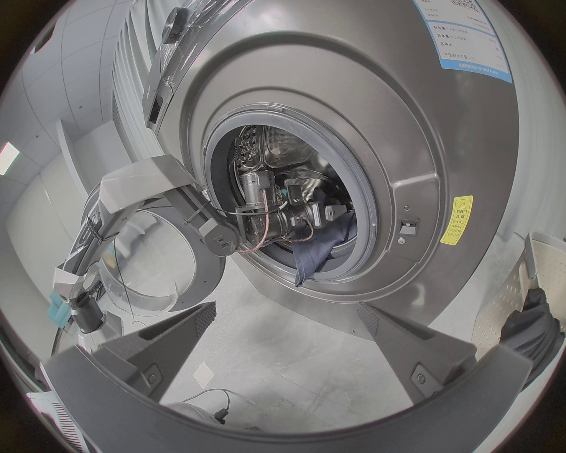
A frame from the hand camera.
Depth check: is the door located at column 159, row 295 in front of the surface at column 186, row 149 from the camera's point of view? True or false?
False
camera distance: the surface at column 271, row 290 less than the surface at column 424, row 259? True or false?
False
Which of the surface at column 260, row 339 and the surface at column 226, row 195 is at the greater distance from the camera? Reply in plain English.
the surface at column 260, row 339
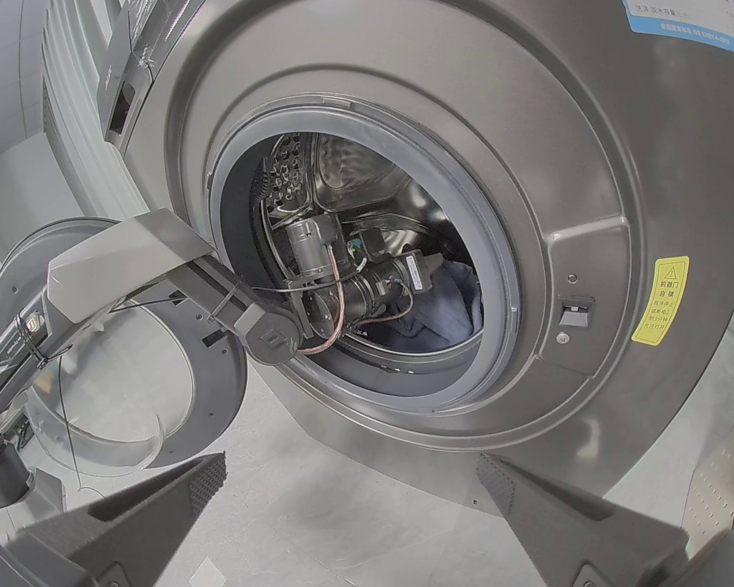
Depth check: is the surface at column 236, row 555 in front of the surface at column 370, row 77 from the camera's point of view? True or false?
False
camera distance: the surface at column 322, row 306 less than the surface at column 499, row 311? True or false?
False
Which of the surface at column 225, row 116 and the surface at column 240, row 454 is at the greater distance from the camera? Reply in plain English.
the surface at column 240, row 454
